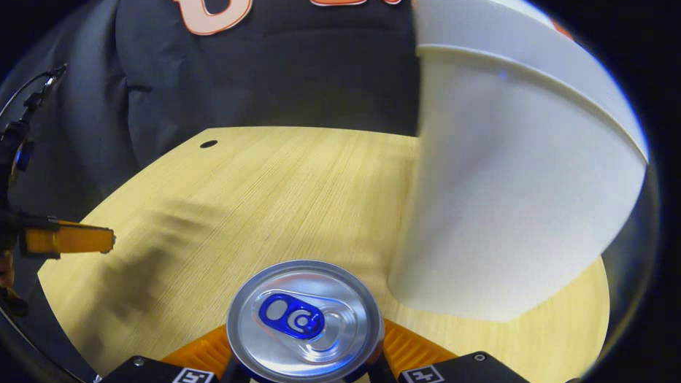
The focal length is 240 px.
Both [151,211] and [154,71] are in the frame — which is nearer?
[151,211]

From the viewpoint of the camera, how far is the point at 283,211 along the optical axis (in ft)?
1.041

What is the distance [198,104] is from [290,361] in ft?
2.568

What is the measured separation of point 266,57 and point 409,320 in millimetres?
635

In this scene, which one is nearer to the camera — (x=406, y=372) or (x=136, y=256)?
(x=406, y=372)

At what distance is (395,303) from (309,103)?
20.41 inches

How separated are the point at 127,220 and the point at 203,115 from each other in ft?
1.577

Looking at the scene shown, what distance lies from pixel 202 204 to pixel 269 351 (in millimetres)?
326

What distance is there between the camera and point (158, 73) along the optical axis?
0.481 m

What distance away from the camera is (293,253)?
0.254 meters

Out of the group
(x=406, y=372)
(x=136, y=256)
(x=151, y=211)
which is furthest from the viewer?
(x=151, y=211)

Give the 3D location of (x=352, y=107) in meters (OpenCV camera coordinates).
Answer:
(0.035, -0.225, 0.523)

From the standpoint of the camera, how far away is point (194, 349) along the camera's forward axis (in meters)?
0.071

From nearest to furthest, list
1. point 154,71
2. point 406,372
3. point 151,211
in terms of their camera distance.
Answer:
point 406,372 < point 151,211 < point 154,71

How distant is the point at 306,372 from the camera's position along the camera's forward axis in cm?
6.6

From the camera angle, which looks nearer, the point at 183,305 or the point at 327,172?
the point at 183,305

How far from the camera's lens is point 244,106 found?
1.933 feet

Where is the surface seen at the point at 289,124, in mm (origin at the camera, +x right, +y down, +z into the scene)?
(-131, -209, 600)

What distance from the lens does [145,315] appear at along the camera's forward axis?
0.158 m

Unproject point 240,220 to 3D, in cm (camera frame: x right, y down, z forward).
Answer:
(-13.7, 4.4, 30.0)

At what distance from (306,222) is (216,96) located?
557 mm

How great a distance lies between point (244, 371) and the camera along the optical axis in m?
0.066

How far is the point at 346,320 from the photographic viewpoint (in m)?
0.087
